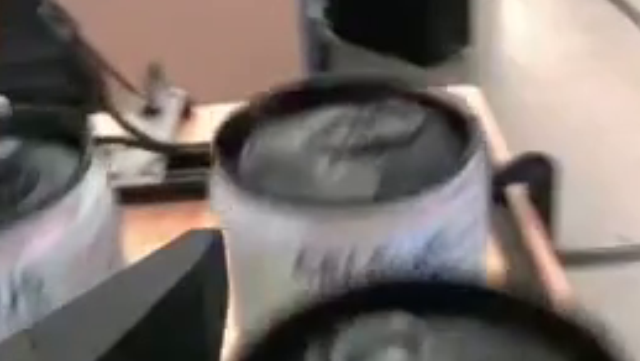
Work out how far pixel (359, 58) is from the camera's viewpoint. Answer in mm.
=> 2792
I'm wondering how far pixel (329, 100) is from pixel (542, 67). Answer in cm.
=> 259.8
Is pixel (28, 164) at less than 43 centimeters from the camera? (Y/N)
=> Y
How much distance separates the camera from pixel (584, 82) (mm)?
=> 2520
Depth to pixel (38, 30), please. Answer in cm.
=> 64.6
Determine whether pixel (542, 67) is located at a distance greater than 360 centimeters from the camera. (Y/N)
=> N
